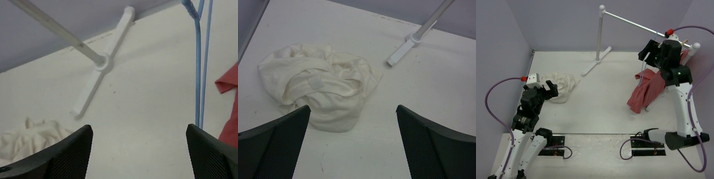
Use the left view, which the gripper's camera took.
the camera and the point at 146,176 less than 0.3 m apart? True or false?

False

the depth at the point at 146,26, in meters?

Roughly 0.63 m.

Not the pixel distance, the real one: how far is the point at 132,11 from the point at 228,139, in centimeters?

They're about 44 cm apart.

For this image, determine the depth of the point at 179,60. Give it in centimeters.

It's about 55 cm away.

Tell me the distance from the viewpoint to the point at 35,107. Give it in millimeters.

759 mm, roughly.

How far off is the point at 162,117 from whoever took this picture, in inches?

The point at 162,117 sits about 21 in away.

